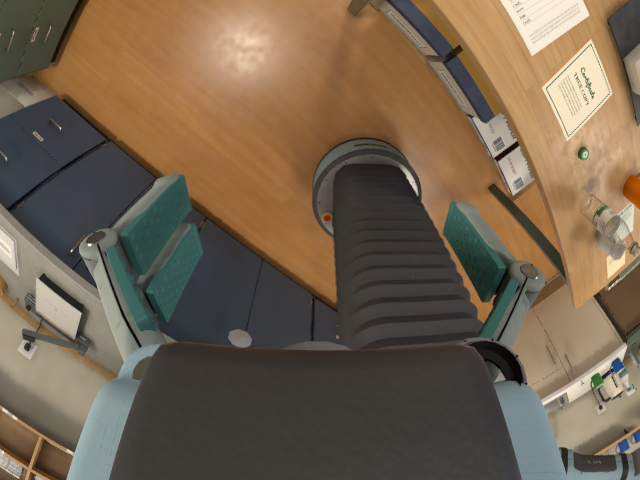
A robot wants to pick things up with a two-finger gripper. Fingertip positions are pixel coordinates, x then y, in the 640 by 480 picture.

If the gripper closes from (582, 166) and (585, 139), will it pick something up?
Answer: Yes

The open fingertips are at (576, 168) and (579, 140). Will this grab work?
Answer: No

